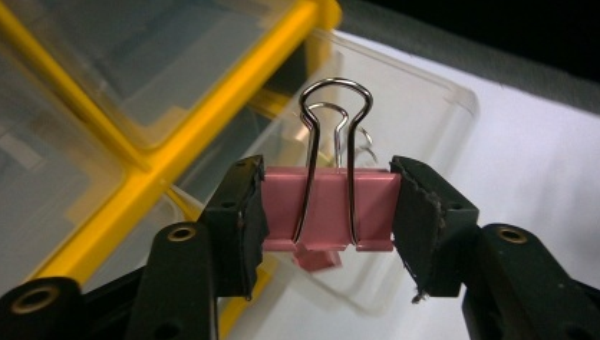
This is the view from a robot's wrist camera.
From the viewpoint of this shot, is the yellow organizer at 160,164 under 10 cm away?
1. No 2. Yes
1. No
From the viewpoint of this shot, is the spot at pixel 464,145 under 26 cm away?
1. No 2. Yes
1. No
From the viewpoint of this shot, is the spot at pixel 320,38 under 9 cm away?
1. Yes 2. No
2. No
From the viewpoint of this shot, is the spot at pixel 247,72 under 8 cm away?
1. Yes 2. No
2. No
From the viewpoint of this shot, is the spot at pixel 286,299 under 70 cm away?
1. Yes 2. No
1. Yes
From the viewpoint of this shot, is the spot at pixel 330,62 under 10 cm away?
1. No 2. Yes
1. No
